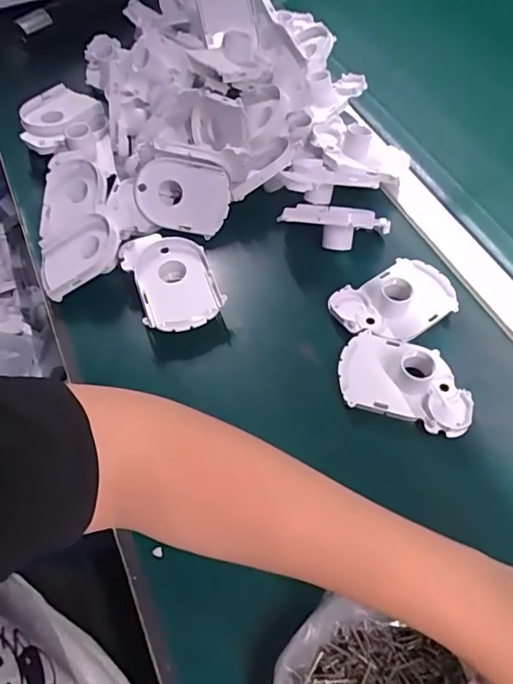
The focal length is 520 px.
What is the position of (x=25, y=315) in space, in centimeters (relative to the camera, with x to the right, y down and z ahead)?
(-32.3, -3.8, 72.7)

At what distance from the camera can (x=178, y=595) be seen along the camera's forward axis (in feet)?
1.119

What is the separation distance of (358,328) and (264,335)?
0.079m

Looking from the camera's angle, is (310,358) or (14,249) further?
(14,249)

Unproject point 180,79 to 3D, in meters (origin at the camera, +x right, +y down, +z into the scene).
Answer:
(-0.076, -0.261, 0.517)

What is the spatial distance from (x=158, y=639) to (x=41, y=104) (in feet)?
1.769

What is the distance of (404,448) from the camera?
37.9 centimetres

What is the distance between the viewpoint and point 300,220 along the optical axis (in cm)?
45.7

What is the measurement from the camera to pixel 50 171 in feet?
1.690

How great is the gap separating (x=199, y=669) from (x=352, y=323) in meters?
0.269

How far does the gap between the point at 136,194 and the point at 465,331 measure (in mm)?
324

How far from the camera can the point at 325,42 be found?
1.908 ft

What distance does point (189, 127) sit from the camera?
0.540m

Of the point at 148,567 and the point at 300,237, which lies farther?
the point at 300,237

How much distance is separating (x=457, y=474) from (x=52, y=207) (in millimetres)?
433

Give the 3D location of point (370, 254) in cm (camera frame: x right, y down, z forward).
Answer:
(10.8, -8.2, 48.9)

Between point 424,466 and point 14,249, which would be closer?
point 424,466

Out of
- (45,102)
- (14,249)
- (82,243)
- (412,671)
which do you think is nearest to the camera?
(412,671)

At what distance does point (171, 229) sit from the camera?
1.597 ft

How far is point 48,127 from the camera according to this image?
0.544 meters

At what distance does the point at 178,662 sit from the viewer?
0.318 m

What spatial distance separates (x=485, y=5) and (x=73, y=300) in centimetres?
135.8

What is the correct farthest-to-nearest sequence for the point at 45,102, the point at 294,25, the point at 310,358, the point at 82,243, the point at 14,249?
the point at 14,249 > the point at 294,25 > the point at 45,102 > the point at 82,243 > the point at 310,358
